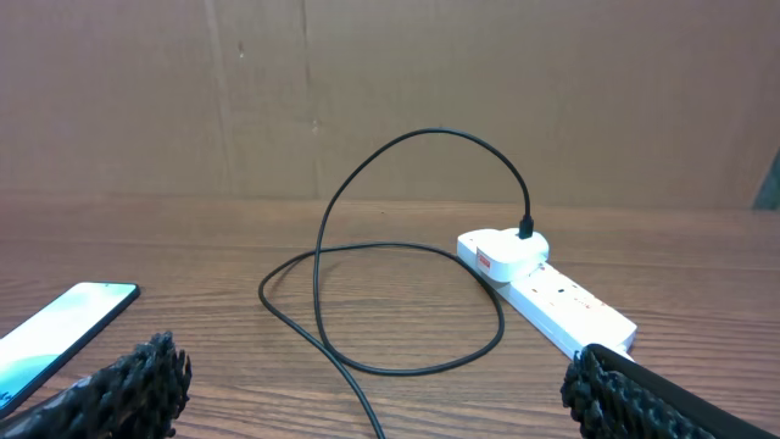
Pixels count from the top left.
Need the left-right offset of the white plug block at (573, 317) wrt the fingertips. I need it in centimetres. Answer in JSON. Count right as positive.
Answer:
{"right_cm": 15.9}
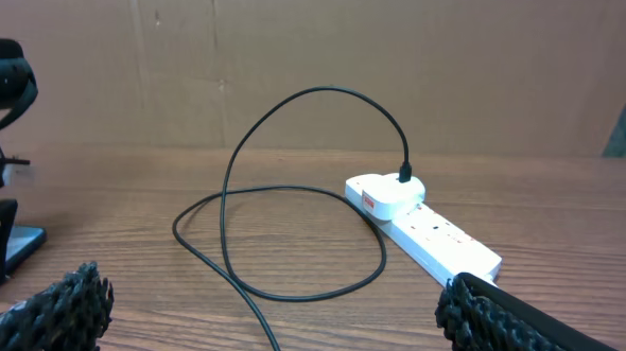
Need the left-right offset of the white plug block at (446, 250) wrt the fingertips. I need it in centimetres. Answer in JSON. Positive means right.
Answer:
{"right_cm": 15.9}
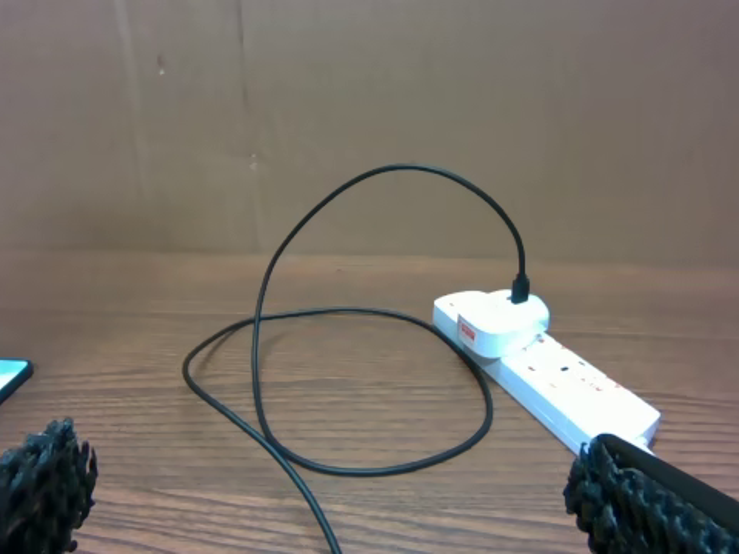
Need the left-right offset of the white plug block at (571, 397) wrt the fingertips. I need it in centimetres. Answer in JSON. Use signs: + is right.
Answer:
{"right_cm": 15.6}
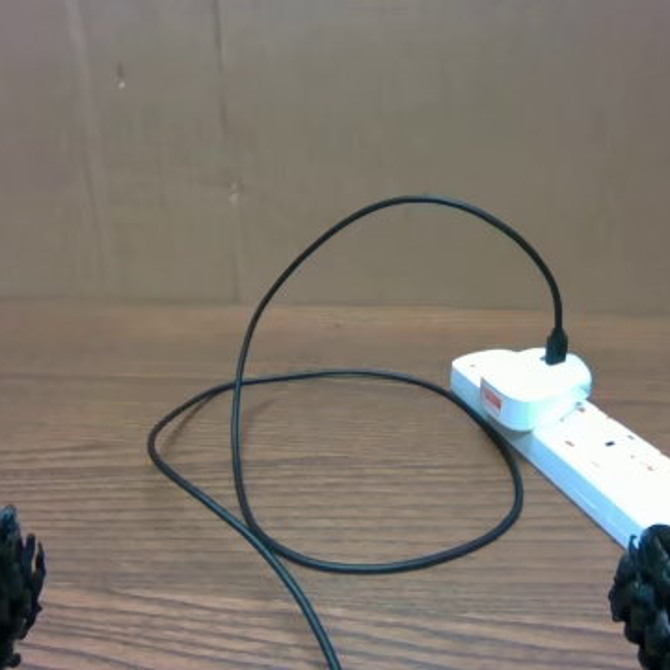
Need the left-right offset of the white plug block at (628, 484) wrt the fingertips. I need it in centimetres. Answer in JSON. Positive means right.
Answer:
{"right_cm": 15.9}
